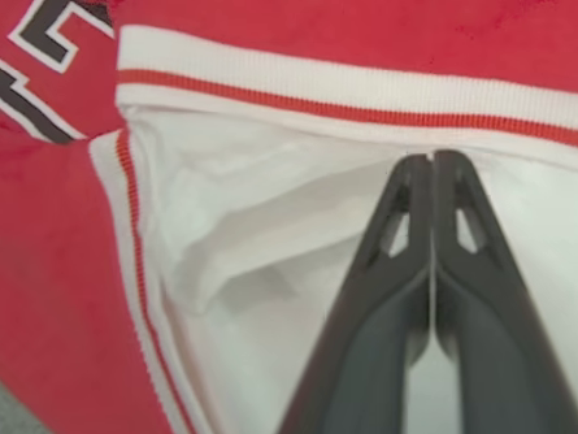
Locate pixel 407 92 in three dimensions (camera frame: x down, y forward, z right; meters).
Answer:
(-0.027, 0.136, 0.026)

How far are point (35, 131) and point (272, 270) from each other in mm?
83

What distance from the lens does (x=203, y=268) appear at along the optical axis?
135mm

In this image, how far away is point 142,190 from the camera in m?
0.147

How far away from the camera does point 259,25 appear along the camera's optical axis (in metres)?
0.149

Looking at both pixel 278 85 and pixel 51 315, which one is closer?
pixel 278 85

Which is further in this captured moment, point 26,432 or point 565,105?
point 26,432

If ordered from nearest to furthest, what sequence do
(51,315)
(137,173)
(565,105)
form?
(565,105)
(137,173)
(51,315)

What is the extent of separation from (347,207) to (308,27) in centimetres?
4.6

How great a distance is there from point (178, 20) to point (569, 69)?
0.292 feet

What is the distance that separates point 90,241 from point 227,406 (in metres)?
0.051

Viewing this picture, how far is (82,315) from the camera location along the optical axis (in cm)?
16.4

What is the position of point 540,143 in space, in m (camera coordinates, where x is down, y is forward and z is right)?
(-0.014, 0.124, 0.051)

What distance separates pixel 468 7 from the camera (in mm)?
137

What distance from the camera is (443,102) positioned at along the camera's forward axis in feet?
0.437

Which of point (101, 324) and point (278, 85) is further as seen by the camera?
point (101, 324)

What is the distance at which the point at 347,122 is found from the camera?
136 mm

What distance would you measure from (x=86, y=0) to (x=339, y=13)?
0.242 feet

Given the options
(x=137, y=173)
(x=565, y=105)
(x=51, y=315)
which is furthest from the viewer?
(x=51, y=315)

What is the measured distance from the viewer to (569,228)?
12.2cm

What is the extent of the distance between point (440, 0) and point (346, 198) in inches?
2.04

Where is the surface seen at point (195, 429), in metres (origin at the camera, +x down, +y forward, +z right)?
(0.043, 0.147, -0.018)

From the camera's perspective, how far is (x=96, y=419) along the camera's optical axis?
0.552ft
